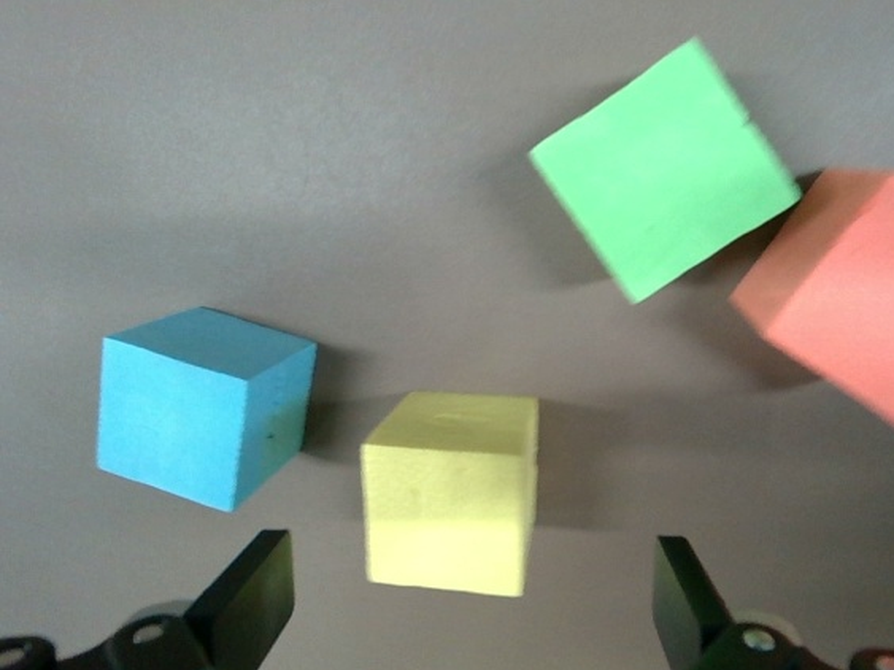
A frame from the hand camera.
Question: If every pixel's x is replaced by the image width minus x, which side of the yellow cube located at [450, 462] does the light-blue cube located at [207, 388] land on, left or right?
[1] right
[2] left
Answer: 1

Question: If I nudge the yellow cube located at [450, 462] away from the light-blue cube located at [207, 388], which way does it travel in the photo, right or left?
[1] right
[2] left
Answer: 1

